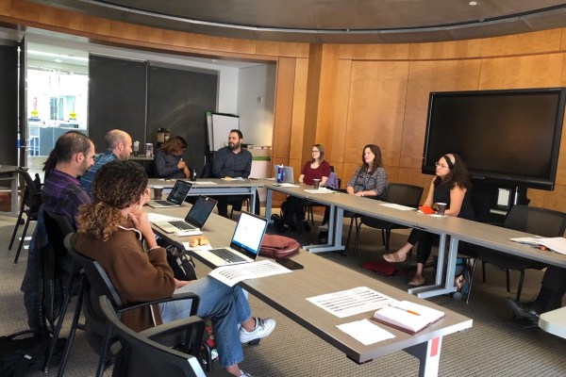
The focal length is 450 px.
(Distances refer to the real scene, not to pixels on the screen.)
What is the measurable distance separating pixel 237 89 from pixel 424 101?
13.5 ft

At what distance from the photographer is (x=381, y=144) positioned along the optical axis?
752cm

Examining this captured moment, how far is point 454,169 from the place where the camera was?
14.1 ft

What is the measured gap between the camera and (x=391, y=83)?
737cm

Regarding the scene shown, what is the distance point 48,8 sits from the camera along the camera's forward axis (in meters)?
6.21

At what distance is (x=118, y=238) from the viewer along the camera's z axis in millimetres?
1803

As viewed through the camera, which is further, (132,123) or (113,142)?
(132,123)

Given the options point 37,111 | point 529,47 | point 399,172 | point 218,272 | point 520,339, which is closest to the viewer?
point 218,272

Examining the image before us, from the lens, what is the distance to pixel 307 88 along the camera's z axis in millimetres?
7758

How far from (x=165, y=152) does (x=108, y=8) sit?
2072 mm

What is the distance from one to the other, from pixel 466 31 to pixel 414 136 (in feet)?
5.79

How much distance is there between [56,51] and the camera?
8406 mm

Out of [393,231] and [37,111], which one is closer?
[393,231]

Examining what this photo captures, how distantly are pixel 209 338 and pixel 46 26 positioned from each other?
18.6 feet

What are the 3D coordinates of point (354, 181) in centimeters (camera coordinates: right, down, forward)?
(93, -9, 581)

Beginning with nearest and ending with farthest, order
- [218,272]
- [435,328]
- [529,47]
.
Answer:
[435,328], [218,272], [529,47]

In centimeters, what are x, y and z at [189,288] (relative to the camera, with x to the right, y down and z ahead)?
(-46, 49, 219)

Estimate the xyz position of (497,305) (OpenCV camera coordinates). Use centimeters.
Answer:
(184, 101, 383)

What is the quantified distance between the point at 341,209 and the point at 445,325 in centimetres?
334

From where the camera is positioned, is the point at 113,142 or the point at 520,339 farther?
the point at 113,142

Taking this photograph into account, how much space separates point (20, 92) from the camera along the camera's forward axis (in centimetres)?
671

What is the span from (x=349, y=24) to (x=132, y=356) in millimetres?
5998

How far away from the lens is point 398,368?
266 centimetres
